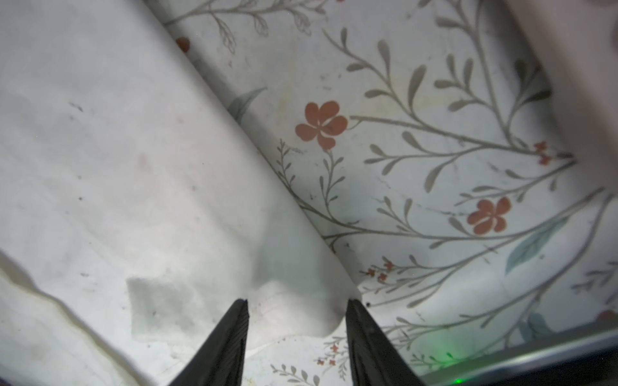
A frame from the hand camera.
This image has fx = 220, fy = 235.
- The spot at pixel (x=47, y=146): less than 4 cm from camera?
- no
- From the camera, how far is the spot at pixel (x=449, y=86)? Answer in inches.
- 3.1 in from the camera.
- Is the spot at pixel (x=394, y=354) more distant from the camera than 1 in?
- yes
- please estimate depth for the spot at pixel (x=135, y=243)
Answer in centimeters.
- It's about 11.2 cm away.
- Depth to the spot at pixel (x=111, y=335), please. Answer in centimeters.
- Estimated at 13.8 cm.
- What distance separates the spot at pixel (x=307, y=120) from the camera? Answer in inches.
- The camera is 3.5 in from the spot at pixel (x=307, y=120).
